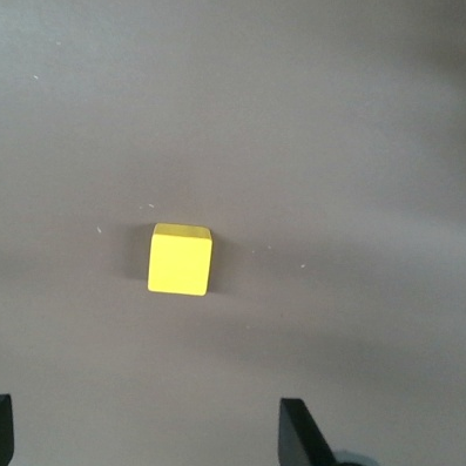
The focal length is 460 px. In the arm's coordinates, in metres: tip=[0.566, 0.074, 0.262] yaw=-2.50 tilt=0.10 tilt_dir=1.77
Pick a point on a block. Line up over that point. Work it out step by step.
Block: at (180, 259)
Where the gripper would land: (175, 261)
Gap right in the image ≈ 0.004 m
Gap up in the image ≈ 0.001 m
Image right, in the arm's axes = (cos(yaw), sin(yaw)) = (cos(-2.50), sin(-2.50)) = (-0.801, -0.598)
Image up, in the arm's axes = (-sin(yaw), cos(yaw)) = (0.598, -0.801)
Move = gap right × image right + gap up × image up = 0.004 × (-0.801, -0.598) + 0.001 × (0.598, -0.801) = (-0.003, -0.003) m
Target = tip + move = (0.566, 0.074) + (-0.003, -0.003) = (0.563, 0.071) m
Distance to move = √((-0.003)² + (-0.003)²) = 0.004 m
Lined up already (within 0.02 m)? 0.004 < 0.02, so yes
